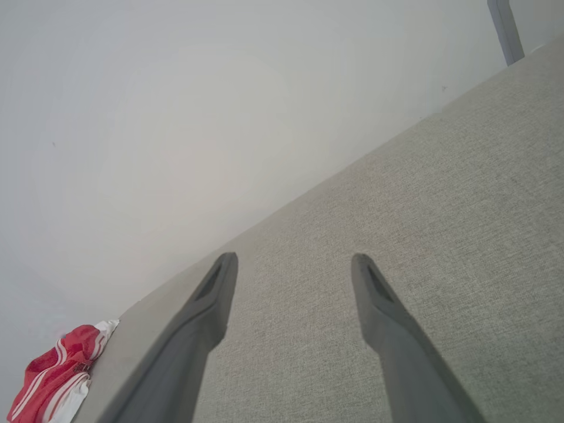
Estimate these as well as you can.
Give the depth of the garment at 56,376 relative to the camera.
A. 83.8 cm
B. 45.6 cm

B.

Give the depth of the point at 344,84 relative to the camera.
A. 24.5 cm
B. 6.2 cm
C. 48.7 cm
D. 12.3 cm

C.

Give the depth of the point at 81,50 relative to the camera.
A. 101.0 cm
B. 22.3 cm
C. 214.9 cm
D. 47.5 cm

D.

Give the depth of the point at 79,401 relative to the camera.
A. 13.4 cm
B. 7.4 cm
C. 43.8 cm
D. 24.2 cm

C.

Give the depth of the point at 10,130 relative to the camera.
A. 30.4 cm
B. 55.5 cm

B.

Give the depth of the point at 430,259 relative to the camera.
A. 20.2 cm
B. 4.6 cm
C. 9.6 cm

A.

